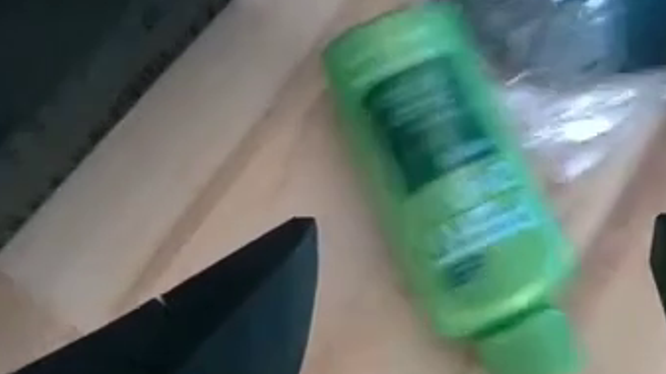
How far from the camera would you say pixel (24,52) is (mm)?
approximately 192mm
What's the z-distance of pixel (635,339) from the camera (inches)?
approximately 6.4in
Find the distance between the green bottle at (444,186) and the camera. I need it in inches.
approximately 6.0in
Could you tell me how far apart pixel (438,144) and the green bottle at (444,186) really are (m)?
approximately 0.010m
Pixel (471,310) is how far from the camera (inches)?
approximately 5.8in
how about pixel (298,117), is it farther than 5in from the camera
yes
